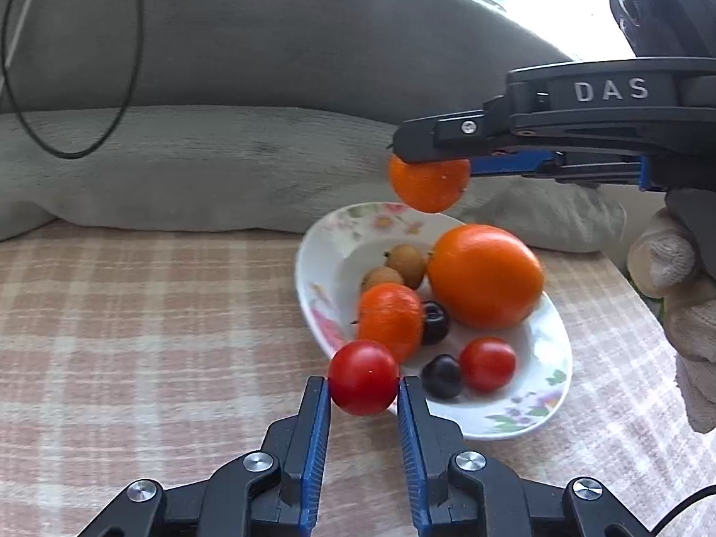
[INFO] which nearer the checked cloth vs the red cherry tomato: the red cherry tomato
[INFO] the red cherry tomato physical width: 2.2 cm
